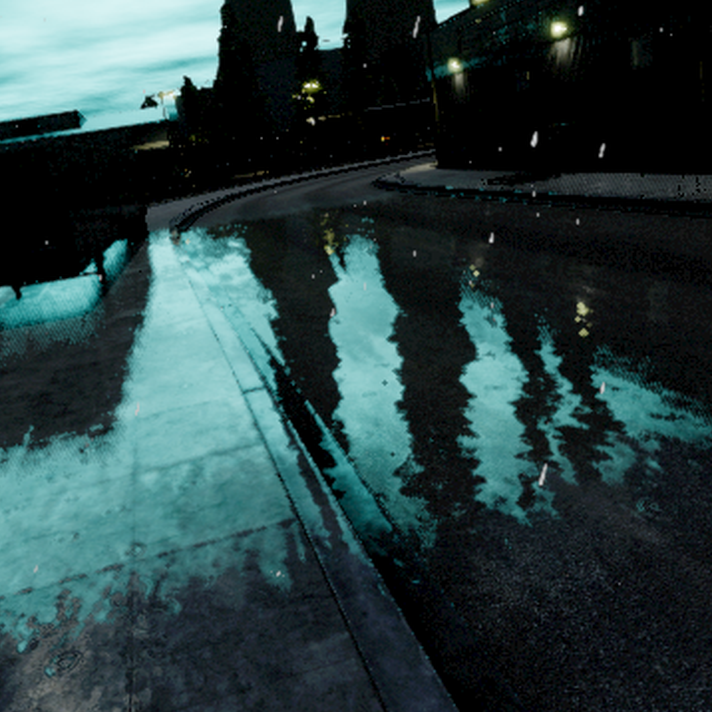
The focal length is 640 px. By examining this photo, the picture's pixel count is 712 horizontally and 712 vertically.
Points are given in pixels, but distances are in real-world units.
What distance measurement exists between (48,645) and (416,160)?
54515 mm

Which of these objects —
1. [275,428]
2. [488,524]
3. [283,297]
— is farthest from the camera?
[283,297]

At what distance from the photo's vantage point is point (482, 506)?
556 centimetres

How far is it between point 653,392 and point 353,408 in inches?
122

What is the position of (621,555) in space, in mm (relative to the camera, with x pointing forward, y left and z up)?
(4881, -1741, -1286)

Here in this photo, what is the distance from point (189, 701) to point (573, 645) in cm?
219

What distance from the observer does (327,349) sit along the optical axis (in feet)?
31.7

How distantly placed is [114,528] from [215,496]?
85cm

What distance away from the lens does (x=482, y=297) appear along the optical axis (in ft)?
37.0

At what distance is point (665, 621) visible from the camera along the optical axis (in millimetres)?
4321

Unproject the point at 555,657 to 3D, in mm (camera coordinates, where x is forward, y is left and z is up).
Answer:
(4129, -1083, -1646)

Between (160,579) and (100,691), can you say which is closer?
(100,691)

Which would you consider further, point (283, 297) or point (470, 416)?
point (283, 297)

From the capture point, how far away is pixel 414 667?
3.73 metres

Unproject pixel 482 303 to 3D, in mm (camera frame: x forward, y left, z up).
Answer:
(10951, -2037, 946)

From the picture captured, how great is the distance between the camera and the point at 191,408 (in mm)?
7388

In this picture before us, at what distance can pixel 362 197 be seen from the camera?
30.4 m

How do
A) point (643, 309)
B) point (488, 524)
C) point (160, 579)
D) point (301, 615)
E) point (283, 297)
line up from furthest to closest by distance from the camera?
point (283, 297), point (643, 309), point (488, 524), point (160, 579), point (301, 615)

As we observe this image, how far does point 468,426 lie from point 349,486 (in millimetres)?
1607

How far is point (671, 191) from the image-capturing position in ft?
57.7

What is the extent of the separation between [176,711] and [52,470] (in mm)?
3479

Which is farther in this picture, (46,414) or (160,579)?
(46,414)

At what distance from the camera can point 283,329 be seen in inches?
431
